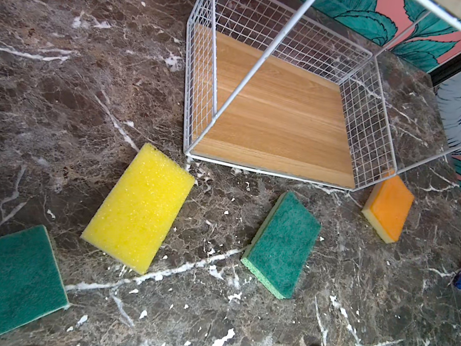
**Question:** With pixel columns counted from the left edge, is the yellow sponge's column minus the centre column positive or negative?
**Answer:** Negative.

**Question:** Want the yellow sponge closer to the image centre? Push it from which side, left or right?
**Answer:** Left.

